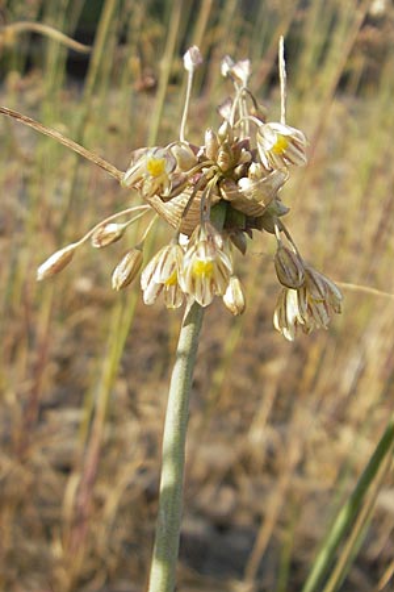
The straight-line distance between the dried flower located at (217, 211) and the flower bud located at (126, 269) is 0.7 in.
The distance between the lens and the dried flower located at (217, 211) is 6.5 in.
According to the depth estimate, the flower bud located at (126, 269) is 6.8 in from the camera.
